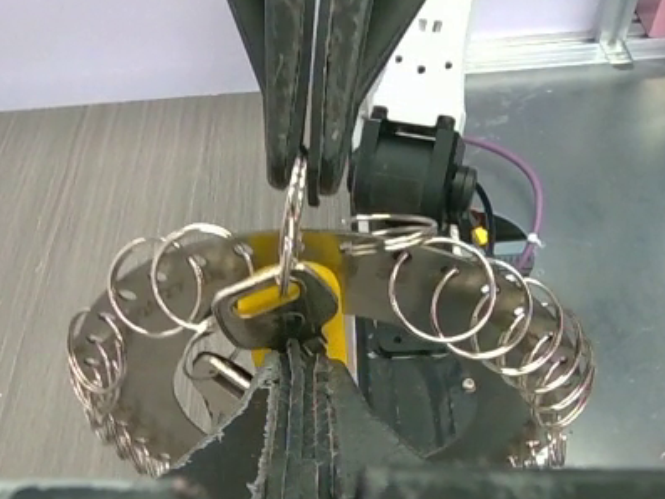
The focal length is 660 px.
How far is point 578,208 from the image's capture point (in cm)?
59.7

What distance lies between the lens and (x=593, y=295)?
0.54 metres

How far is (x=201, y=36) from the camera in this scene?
73.8 centimetres

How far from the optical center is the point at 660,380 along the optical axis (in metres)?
0.48

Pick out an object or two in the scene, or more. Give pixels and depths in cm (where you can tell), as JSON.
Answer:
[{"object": "ring chain", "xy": [486, 312]}, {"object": "keyring", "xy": [293, 196]}, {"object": "yellow-headed key", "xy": [273, 300], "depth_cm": 13.8}]

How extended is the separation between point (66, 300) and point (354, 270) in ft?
1.60

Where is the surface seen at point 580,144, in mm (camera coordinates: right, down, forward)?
(241, -101, 650)

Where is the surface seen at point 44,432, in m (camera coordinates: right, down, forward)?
(-0.221, 0.141, 0.490)

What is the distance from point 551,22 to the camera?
29.44 inches

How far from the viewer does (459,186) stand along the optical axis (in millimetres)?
464

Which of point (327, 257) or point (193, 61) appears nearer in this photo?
point (327, 257)

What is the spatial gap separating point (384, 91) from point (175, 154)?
1.001 ft

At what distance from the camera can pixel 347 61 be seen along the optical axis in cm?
12.5

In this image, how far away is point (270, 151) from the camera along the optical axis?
12.9 cm

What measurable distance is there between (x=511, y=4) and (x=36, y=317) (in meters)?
0.58

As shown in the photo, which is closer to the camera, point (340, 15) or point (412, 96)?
point (340, 15)

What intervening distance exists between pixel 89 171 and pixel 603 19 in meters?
0.58

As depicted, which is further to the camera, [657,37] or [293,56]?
[657,37]
